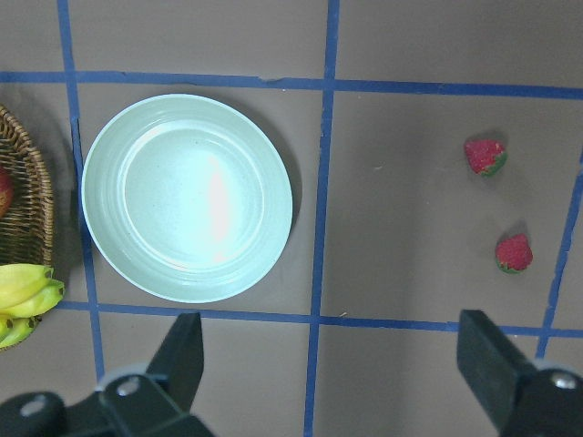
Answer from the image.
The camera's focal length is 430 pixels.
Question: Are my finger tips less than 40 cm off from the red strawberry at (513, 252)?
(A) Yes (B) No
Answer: (A) Yes

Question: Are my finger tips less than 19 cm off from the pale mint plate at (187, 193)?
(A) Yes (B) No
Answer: (B) No

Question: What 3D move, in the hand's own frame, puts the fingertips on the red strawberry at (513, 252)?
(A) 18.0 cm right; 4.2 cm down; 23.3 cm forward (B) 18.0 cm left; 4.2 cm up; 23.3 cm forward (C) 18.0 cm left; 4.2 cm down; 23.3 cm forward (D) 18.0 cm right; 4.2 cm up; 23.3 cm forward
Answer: (A) 18.0 cm right; 4.2 cm down; 23.3 cm forward

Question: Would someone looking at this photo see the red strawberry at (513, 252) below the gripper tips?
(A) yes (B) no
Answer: (B) no

